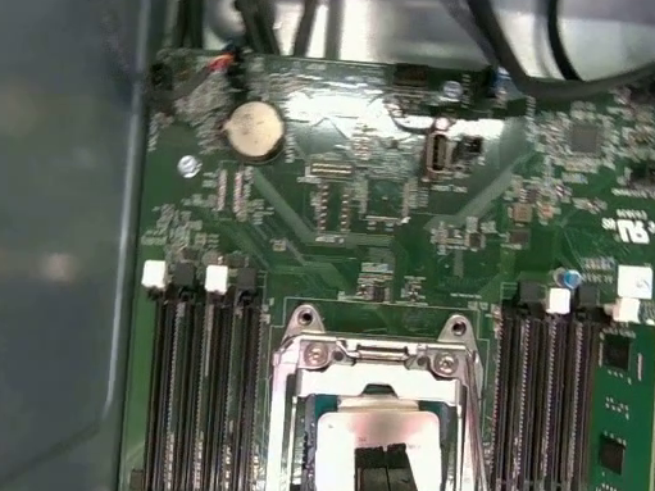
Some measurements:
distance from the spot at [149, 54] to the cpu cover located at [376, 358] is roughly 136 mm
The spot at [263, 37] sits 202 mm from the camera.
In this image, the depth of the cpu cover located at [376, 358] is roughly 179 mm.
From where the picture was taken, the spot at [95, 4] is about 154 mm away.
The spot at [299, 262] is at a depth of 186 mm.
The distance from the camera to the spot at [149, 54] is 188 mm.
